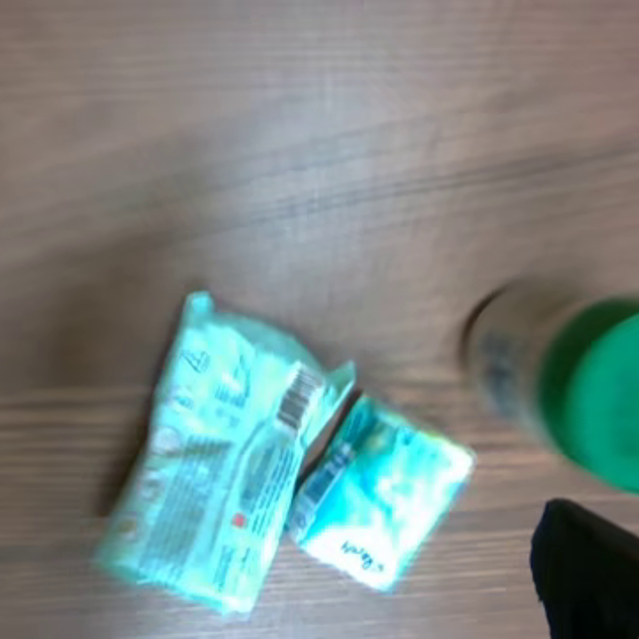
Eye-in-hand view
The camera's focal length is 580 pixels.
Q1. Tell the distance of the fingers tips to the packet @ (x=247, y=396). (in inches)
A1. 5.8

